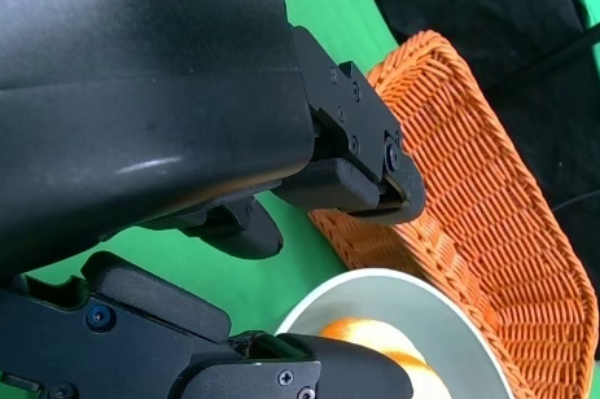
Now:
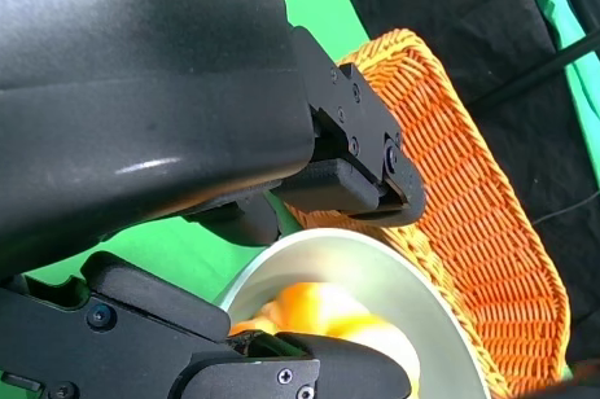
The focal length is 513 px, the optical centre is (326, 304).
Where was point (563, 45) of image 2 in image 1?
[591, 23]
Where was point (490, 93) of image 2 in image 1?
[513, 75]
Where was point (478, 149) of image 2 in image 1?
[505, 150]
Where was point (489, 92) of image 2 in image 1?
[512, 73]
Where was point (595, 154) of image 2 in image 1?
out of view
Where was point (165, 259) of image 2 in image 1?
[194, 288]
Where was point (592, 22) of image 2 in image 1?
out of view
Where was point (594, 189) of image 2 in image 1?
out of view
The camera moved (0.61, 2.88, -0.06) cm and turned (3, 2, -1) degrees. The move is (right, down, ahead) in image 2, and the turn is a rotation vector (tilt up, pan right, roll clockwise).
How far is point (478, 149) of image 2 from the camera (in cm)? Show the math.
Same point in image 1: (505, 150)
Lens distortion: small
Without the rotation = (505, 150) rotated by (-3, -2, 1) degrees = (485, 183)
Shift in y = 183 - 149 = 34 px
Pixels from centre = 183 - 304 = -121 px
Depth = (focal length · move down - pixels from centre · move ahead) / shift = (513 · 2.88 - (-121) · (-0.06)) / 34 = (1477.44 - 7.26) / 34 = 1470.18 / 34 = 43.2 cm
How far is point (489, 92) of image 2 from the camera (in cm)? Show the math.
Same point in image 1: (512, 73)
Lens distortion: small
Without the rotation = (512, 73) rotated by (-3, -2, 1) degrees = (492, 110)
Shift in y = 110 - 92 = 18 px
Pixels from centre = 110 - 304 = -194 px
Depth = (focal length · move down - pixels from centre · move ahead) / shift = (513 · 2.88 - (-194) · (-0.06)) / 18 = (1477.44 - 11.64) / 18 = 1465.8 / 18 = 81.4 cm
